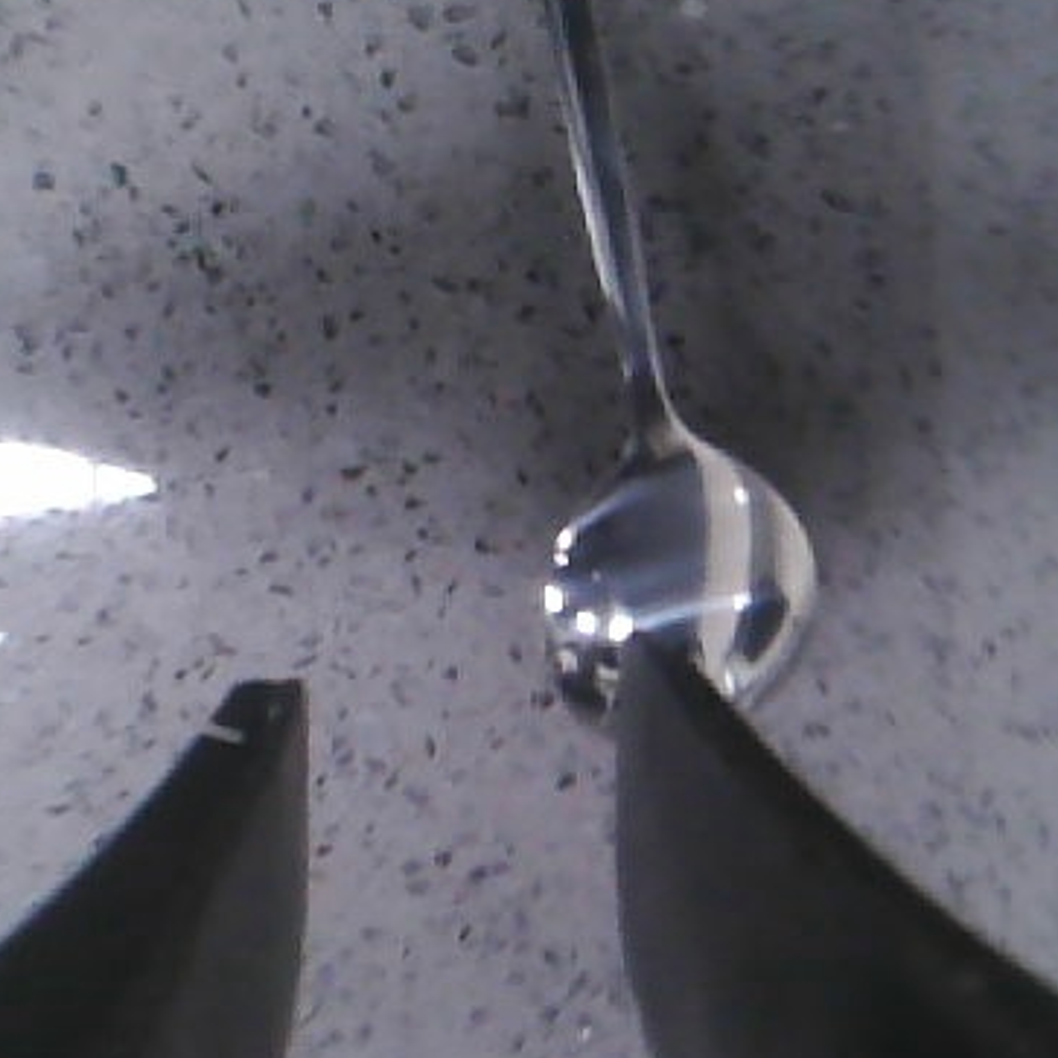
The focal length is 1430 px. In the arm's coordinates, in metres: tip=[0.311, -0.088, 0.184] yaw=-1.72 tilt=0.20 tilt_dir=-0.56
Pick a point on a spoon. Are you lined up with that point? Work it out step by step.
Spoon: at (689, 555)
Spot straight below the gripper: (429, 535)
Offset right in the image: about 0.034 m
Offset up in the image: about -0.004 m
Image right, in the arm's axes = (cos(yaw), sin(yaw)) = (cos(-1.72), sin(-1.72)) = (-0.149, -0.989)
Image up, in the arm's axes = (-sin(yaw), cos(yaw)) = (0.989, -0.149)
Move = offset right * image right + offset up * image up = 0.034 * (-0.149, -0.989) + (-0.004) * (0.989, -0.149) = (-0.009, -0.033) m
Target = tip + move = (0.311, -0.088) + (-0.009, -0.033) = (0.302, -0.121) m
Length of the move = sqrt((-0.009)^2 + (-0.033)^2) = 0.034 m
Lined up (within 0.02 m)? 0.034 >= 0.02, so no
